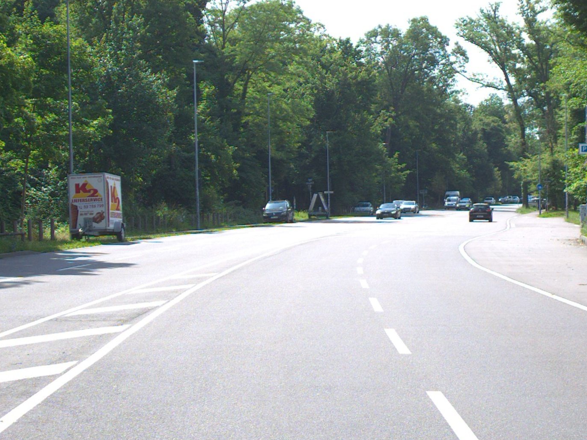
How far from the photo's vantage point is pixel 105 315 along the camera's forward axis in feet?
63.5

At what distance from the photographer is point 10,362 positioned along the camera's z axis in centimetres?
1397

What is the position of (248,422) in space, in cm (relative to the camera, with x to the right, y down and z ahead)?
(-31, 140, 1023)

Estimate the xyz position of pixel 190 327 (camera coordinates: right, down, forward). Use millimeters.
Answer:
(-1249, 1297, 17850)

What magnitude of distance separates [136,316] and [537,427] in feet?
32.5

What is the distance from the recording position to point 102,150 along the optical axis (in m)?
76.2

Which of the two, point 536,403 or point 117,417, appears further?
point 536,403

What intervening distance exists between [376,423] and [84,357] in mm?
4834

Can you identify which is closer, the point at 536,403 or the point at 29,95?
the point at 536,403

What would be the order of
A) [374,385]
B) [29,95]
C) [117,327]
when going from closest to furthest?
[374,385]
[117,327]
[29,95]

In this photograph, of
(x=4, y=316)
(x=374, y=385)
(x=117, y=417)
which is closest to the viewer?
(x=117, y=417)

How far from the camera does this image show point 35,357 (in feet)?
47.1

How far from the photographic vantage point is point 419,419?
10509 mm

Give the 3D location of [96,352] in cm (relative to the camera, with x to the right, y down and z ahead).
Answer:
(-199, 133, 1482)

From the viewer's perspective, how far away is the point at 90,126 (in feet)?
208

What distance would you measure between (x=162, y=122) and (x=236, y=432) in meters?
65.9

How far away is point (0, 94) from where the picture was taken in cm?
5246

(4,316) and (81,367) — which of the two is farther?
(4,316)

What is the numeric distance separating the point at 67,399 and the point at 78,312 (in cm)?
893

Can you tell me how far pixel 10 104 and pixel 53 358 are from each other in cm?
3996

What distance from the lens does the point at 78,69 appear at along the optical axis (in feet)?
203

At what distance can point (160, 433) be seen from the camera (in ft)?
31.6

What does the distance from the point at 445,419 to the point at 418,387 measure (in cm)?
183
